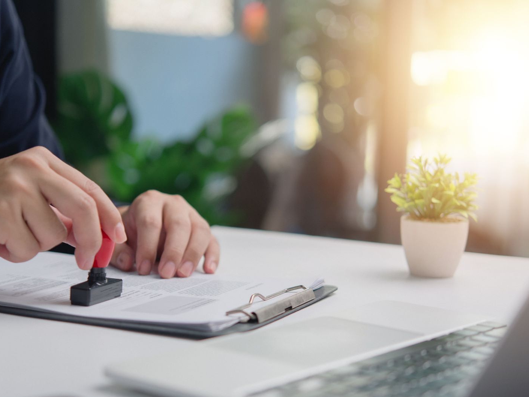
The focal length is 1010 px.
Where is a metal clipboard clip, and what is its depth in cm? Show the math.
Pixel: (276, 306)
Endpoints: (227, 315), (315, 293)
Size in the image = √((315 - 227)² + (315 - 293)²) = 91 px
Physical size ≈ 7.0 cm
Distance from the camera = focal length · physical size / size in the image = 1010 · 7.0 / 91 = 77.7 cm
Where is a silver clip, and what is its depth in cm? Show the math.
Pixel: (264, 299)
Endpoints: (227, 313), (304, 285)
Size in the image = √((304 - 227)² + (313 - 285)²) = 82 px
Physical size ≈ 6.2 cm
Distance from the camera = focal length · physical size / size in the image = 1010 · 6.2 / 82 = 76.4 cm
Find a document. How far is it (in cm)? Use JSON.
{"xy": [134, 297], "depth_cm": 83.3}
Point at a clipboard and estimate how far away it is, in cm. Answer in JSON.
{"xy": [166, 330], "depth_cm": 73.6}
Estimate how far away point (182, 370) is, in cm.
62.6
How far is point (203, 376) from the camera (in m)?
0.618
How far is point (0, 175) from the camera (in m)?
0.786
